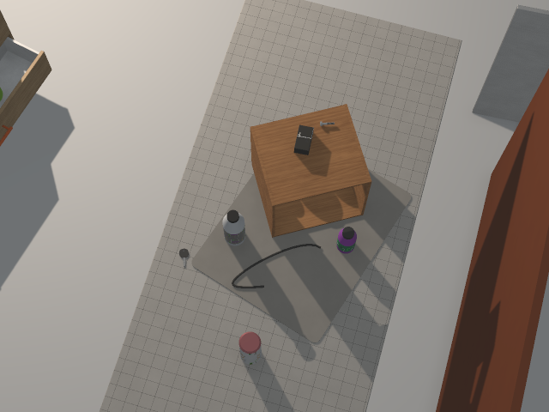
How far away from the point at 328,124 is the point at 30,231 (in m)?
1.45

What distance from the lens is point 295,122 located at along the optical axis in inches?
95.62

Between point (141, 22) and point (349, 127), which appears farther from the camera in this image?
point (141, 22)

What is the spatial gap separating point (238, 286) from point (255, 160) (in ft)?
1.05

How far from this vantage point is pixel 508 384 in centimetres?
209.2

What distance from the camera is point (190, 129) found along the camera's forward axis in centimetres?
359.0

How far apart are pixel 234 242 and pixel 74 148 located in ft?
4.05

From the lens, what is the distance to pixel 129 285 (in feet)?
11.10

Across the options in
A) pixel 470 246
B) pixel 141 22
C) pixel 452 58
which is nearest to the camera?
pixel 452 58

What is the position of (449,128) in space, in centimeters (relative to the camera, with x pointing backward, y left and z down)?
(-359.6, -63.7, -28.2)

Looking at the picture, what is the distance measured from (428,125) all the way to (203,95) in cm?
118.3

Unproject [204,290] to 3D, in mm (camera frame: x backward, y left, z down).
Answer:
(-2521, 178, 215)

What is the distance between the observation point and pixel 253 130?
2.42 metres

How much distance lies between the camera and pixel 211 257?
2549 mm

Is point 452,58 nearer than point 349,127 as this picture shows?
No

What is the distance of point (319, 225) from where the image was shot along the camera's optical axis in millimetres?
2577

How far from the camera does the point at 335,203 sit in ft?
8.52

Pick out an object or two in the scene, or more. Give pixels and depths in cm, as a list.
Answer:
- bottle [234, 228]: 245.3 cm
